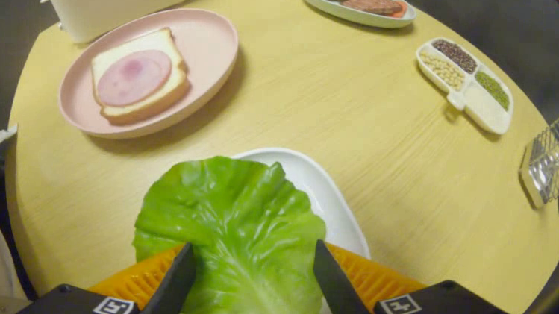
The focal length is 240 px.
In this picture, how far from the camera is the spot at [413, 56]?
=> About 27 cm.
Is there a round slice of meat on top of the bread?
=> Yes, there is.
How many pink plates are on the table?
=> There is one pink plate.
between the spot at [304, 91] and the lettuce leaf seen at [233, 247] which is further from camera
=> The spot at [304, 91].
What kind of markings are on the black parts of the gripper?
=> Black-and-white square markers
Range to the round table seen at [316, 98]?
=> About 23 cm.
